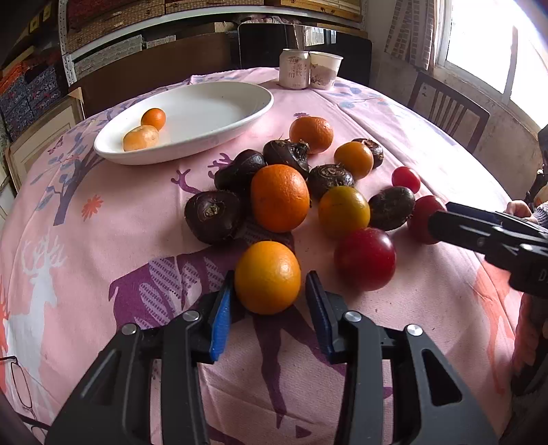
- What's the camera's distance to pixel (223, 88) (cm)? Reply in plain English.
- Measured from the camera, pixel (223, 88) is 30.9 cm away.
- What's the camera's distance to pixel (271, 217) (cm)? Reply in plain English.
- Measured from the camera, pixel (271, 217) is 12.8 cm away.
- What's the camera's distance to pixel (201, 220) (cm)? Reply in plain English.
- Measured from the camera, pixel (201, 220) is 13.3 cm away.
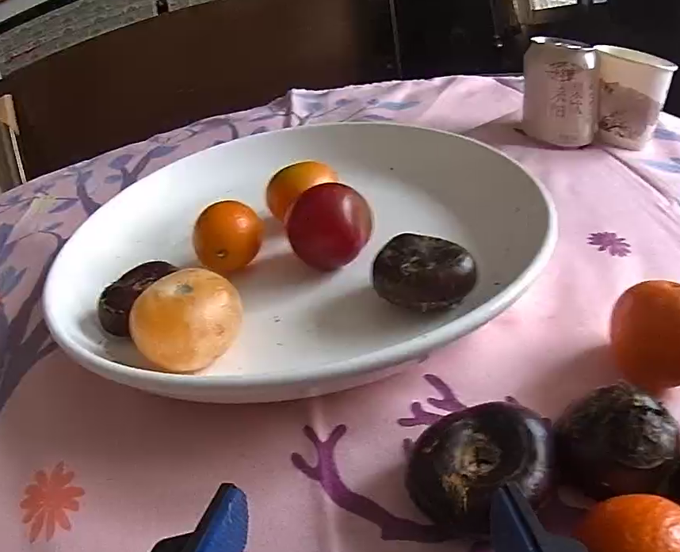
- What's the camera's distance to pixel (5, 473) (cm)? Reply in plain English.
- Measured from the camera, pixel (5, 473) is 15.9 cm away.
- What's the camera's distance to pixel (419, 268) (cm)? Reply in plain English.
- Measured from the camera, pixel (419, 268) is 18.8 cm away.
- What's the camera's distance to pixel (544, 74) (cm)? Reply in plain English.
- Measured from the camera, pixel (544, 74) is 34.6 cm away.
